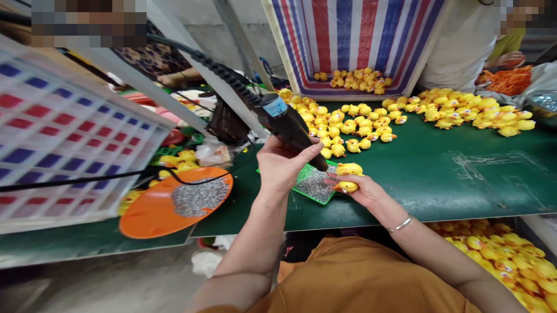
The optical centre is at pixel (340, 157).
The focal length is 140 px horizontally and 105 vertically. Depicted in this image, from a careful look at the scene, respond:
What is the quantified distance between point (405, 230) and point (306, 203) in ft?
0.799

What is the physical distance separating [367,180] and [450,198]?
0.918ft

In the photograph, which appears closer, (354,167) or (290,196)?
(354,167)

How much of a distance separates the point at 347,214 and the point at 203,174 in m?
0.473

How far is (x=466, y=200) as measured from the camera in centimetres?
37.5

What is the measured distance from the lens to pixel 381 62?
900 millimetres

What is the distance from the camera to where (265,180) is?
0.188 metres

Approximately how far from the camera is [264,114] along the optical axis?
0.139 meters

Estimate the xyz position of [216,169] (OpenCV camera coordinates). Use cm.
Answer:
(-39.4, 5.1, 43.6)

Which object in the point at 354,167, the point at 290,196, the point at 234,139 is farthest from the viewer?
the point at 234,139

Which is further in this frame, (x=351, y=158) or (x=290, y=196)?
(x=351, y=158)

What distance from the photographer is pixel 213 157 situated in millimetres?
438

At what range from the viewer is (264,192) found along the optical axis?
0.193 m

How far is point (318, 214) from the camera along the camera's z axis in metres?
0.351

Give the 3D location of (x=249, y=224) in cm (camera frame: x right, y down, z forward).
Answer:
(-13.9, 13.6, 21.0)

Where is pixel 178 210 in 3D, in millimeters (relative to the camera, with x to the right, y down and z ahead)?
(-438, 191, 371)

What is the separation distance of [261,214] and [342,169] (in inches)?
6.82

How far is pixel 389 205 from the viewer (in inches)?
10.42

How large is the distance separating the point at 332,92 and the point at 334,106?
12.4cm

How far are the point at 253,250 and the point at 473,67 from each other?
1.142 metres

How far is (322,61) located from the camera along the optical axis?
90.9 cm

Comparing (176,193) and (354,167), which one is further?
(176,193)

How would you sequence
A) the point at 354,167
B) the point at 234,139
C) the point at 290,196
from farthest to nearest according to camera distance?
the point at 234,139
the point at 290,196
the point at 354,167
